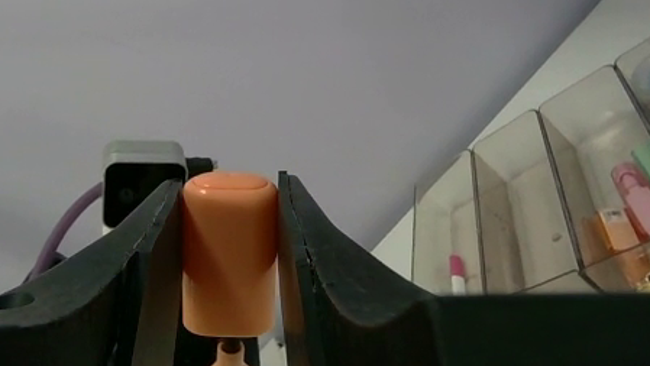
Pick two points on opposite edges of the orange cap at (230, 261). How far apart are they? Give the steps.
True span ≈ 3.9 cm
Opposite edges: (230, 172), (230, 336)
Span in the image = 336 − 172 = 164 px
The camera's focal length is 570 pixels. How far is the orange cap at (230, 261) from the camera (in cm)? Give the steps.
Depth = focal length × true span ÷ span in the image = 570 × 3.9 ÷ 164 = 13.6 cm
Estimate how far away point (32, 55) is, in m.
0.673
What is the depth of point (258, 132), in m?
0.724
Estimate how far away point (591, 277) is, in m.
0.380
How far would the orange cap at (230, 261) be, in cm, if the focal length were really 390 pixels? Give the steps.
Depth = focal length × true span ÷ span in the image = 390 × 3.9 ÷ 164 = 9.3 cm
